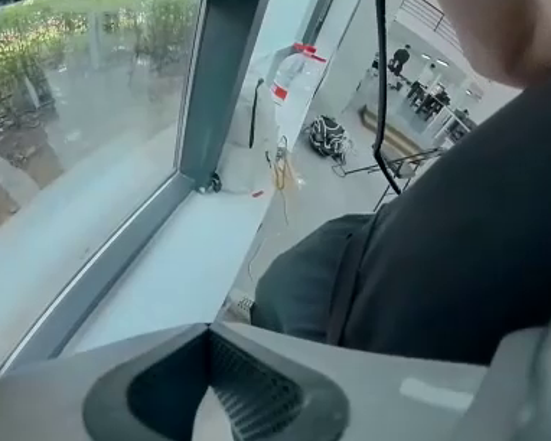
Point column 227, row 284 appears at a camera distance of 642 millimeters.
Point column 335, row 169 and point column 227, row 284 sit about 1759 millimeters from each other.
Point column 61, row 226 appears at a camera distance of 328 millimeters.
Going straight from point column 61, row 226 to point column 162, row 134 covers 381 millimeters.
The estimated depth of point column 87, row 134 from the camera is 294 millimeters.
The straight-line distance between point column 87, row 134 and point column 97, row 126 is 28 millimeters.
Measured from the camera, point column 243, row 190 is 858 millimeters away.
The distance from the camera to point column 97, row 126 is 308 millimeters.
